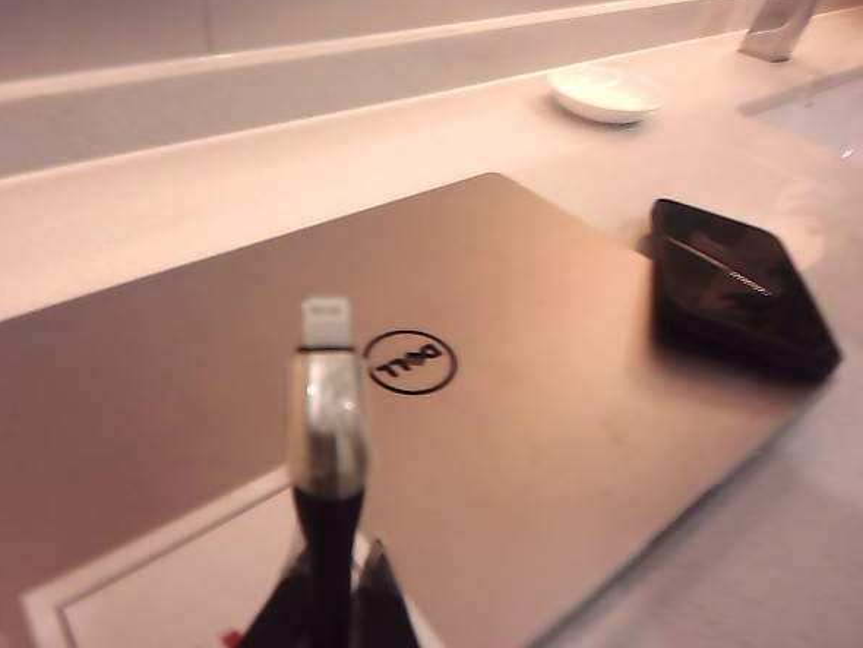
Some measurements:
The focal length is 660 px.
1. Test item: indicate whether the laptop is located left or right of the gripper.
A) left
B) right
B) right
2. Report the distance the laptop lies ahead of the fingertips along the gripper's heading.
A) 506 mm
B) 134 mm
C) 261 mm
D) 984 mm
B) 134 mm
